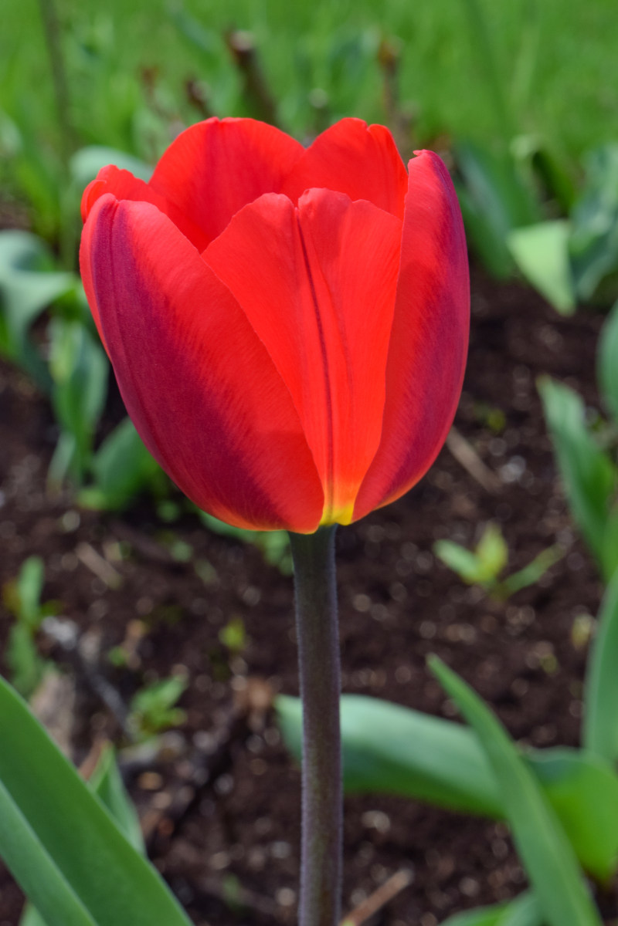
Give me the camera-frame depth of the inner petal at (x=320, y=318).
21.7 cm
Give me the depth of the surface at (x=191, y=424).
21.5 cm
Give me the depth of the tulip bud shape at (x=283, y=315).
21.7 cm
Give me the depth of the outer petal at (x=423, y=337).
21.9 cm
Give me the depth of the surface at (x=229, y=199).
23.9 cm
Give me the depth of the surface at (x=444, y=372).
22.3 cm
